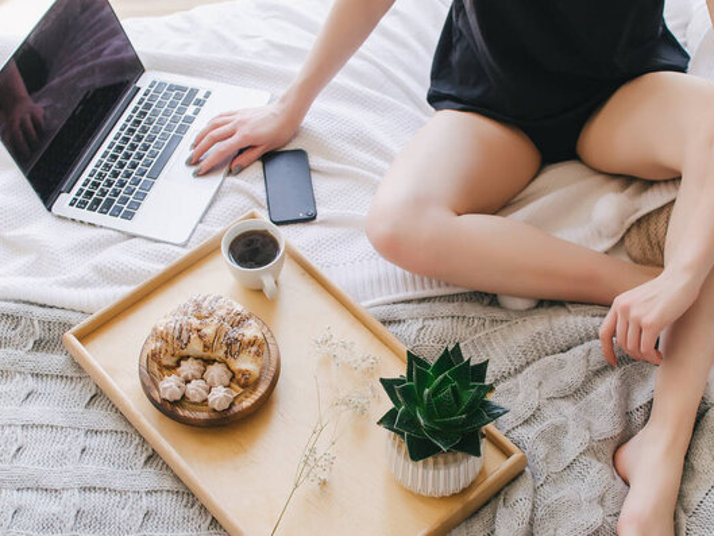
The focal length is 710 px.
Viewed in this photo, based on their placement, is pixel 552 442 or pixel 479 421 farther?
pixel 552 442

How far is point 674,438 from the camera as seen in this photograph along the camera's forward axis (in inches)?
34.6

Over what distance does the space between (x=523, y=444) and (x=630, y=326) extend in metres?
0.21

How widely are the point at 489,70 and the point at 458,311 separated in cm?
39

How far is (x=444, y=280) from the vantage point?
3.44 ft

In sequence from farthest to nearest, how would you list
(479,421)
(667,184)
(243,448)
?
(667,184), (243,448), (479,421)

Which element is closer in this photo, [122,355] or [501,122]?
[122,355]

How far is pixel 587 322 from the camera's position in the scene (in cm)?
101

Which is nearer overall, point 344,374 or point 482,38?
point 344,374

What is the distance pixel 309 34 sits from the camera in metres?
1.44

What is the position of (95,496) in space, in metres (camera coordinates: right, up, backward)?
(-0.33, -0.29, -0.90)

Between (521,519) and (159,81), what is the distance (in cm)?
98

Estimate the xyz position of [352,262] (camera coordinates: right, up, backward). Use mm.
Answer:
(-6, 9, -1125)

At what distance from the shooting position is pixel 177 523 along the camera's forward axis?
2.92 feet

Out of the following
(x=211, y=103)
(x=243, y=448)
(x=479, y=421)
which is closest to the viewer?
(x=479, y=421)

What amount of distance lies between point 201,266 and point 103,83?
16.8 inches

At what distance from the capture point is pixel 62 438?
3.10 ft

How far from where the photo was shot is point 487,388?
74cm

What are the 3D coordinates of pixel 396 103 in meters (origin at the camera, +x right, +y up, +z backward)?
(0.07, 0.30, -1.31)

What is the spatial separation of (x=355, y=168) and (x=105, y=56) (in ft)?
1.56

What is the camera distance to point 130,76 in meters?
1.30

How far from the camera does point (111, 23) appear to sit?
1.24 meters

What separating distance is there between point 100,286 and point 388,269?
438mm
